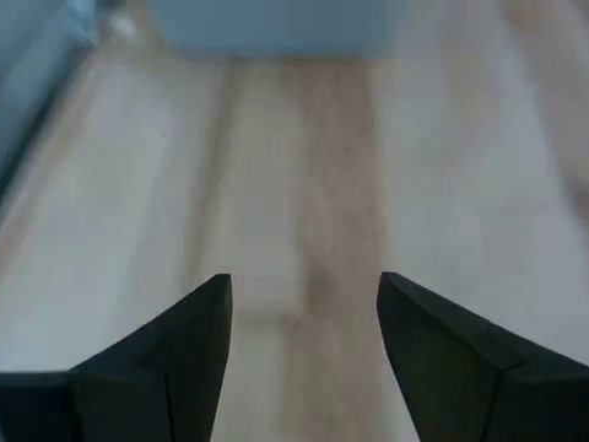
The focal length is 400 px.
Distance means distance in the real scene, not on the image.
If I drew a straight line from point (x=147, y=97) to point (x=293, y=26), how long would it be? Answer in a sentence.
The distance is about 11 cm.
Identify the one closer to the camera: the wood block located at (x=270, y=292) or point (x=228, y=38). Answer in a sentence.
The wood block located at (x=270, y=292) is closest.
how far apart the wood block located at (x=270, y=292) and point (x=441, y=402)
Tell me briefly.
Best guess: 11 cm.
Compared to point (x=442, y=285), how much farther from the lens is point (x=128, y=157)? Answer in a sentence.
It's 6 cm deeper.
